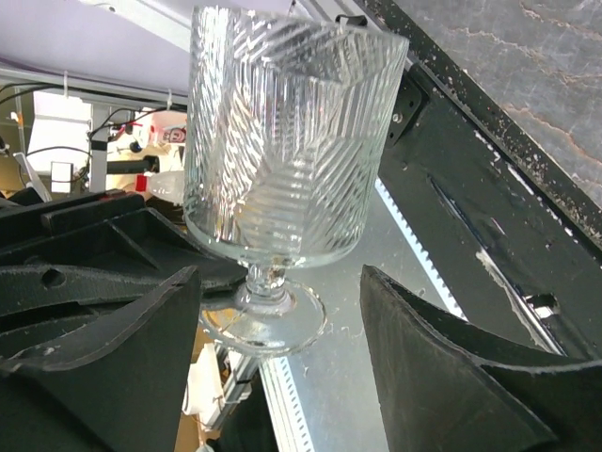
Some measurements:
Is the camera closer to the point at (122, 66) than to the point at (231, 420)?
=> Yes
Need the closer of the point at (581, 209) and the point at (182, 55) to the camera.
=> It's the point at (581, 209).
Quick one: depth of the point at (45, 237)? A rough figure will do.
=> It's about 185 mm away.
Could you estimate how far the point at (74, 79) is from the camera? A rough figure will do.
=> I'd estimate 675 mm.
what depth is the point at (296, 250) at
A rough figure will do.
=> The depth is 124 mm.
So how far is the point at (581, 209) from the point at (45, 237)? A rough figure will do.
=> They're about 332 mm apart.
